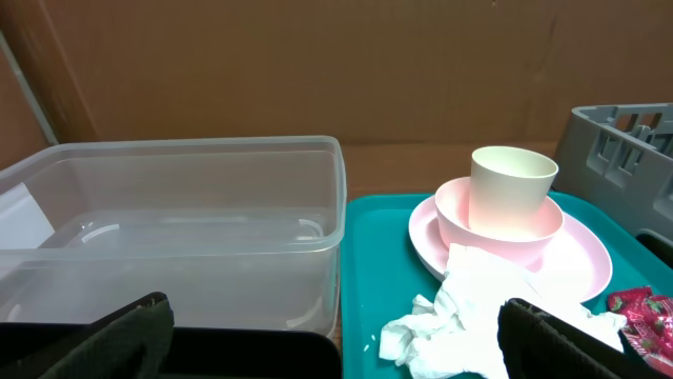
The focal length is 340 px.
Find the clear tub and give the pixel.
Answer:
(167, 211)

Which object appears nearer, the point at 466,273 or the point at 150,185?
the point at 466,273

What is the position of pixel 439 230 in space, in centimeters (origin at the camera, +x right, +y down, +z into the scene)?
(11.0, 4.3, 37.4)

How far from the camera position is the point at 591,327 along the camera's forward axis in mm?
236

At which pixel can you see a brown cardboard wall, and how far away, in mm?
(314,63), 547 mm

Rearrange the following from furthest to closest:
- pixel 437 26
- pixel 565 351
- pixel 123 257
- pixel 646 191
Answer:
1. pixel 437 26
2. pixel 646 191
3. pixel 123 257
4. pixel 565 351

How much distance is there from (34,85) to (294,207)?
0.525 meters

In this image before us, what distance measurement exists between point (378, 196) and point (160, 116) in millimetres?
422

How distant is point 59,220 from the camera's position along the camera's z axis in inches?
14.61

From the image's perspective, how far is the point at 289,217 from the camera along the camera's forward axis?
412mm

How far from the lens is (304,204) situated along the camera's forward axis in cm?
41.2

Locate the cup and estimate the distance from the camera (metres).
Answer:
(513, 190), 0.313 metres

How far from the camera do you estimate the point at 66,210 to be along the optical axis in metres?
0.379

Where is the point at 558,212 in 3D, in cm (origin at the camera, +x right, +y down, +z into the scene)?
(21.2, 2.1, 32.5)

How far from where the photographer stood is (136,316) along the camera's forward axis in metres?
0.079

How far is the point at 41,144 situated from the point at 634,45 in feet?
3.403

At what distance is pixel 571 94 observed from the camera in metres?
0.572

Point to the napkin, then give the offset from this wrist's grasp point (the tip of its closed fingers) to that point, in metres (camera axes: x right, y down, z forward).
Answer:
(474,315), offset (0.102, 0.058, 0.155)

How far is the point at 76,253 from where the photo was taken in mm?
224

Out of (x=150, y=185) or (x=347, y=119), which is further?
(x=347, y=119)

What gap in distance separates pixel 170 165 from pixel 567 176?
494 mm

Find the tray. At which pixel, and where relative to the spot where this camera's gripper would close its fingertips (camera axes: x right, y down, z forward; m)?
(380,275), offset (0.042, 0.048, 0.237)
